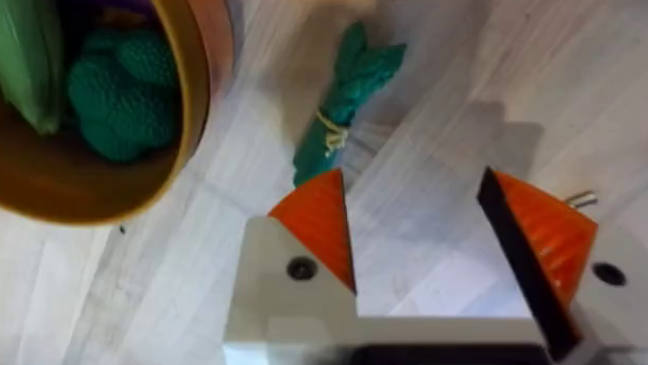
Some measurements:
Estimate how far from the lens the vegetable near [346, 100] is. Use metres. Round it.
0.22 metres
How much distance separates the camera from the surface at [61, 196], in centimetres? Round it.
19 centimetres
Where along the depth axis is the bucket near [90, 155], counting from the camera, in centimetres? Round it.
21 centimetres
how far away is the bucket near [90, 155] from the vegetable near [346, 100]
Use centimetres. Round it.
15 centimetres
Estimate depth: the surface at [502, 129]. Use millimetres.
237 millimetres
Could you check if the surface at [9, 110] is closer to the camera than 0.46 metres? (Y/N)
Y
